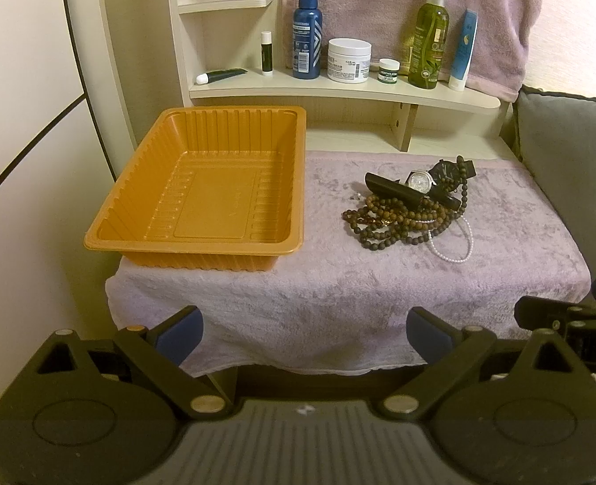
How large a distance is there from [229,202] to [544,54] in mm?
644

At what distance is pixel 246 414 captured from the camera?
5.8cm

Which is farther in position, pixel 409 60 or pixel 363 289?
pixel 409 60

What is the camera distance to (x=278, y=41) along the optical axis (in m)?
0.45

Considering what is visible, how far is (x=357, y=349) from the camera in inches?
15.28

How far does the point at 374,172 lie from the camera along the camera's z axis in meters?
0.45

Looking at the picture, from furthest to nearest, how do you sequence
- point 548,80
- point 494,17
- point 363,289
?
point 548,80, point 494,17, point 363,289

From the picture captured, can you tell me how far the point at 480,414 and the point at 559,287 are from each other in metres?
0.41

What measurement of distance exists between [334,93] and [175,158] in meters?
0.25

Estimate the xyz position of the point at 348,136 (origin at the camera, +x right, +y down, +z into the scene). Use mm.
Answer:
(83, -175, 523)

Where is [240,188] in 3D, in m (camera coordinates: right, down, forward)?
(-0.075, -0.070, 0.422)

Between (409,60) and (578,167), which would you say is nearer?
(578,167)

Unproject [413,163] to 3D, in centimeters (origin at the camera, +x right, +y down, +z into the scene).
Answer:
(17.4, -11.8, 46.7)

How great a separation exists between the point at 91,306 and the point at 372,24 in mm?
686

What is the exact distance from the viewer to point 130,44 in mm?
448

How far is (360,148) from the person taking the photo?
0.50 metres

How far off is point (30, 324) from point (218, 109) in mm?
428

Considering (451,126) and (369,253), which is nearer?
(369,253)

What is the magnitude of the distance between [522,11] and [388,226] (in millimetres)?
450

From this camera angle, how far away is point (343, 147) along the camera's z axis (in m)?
0.50

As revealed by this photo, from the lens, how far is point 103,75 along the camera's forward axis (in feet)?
1.45

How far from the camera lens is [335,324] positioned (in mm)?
355

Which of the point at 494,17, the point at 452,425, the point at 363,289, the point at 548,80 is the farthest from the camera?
the point at 548,80
